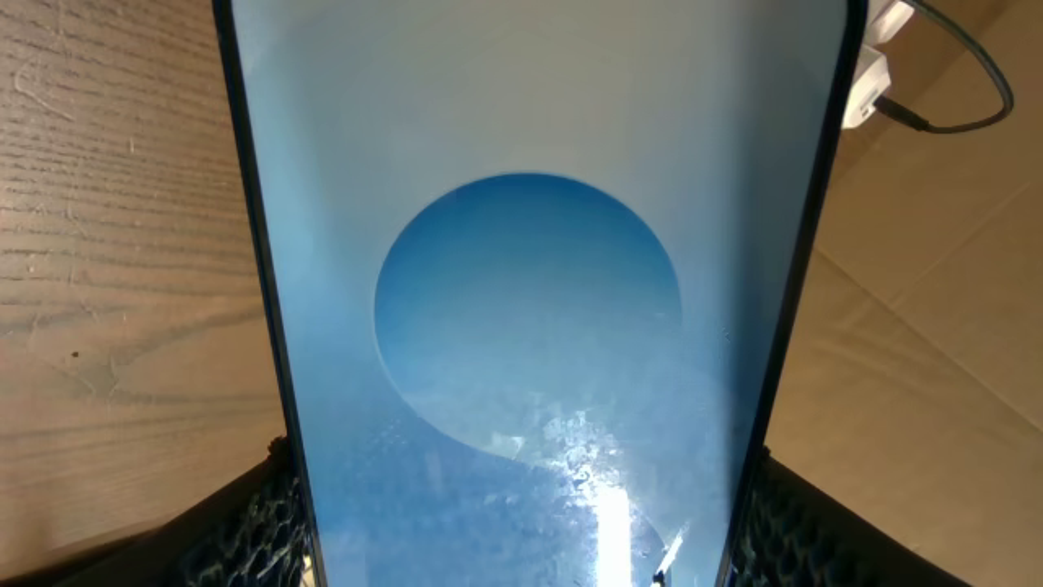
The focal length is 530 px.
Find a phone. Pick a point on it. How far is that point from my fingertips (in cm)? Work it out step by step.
Where the fingertips would meet: pixel (520, 481), depth ~ 9.5 cm
Phone: pixel (538, 163), depth ~ 7.0 cm
Forward = object depth - fingertip depth = 7.0 - 9.5 = -2.5 cm
Right of the fingertips ~ 0.3 cm
Down from the fingertips ~ -5.1 cm
Distance = sqrt(forward**2 + right**2 + down**2) = sqrt((-2.5)**2 + 0.3**2 + (-5.1)**2) = 5.7 cm
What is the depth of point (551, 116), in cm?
6.8
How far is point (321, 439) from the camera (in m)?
0.09
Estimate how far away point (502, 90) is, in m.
0.07
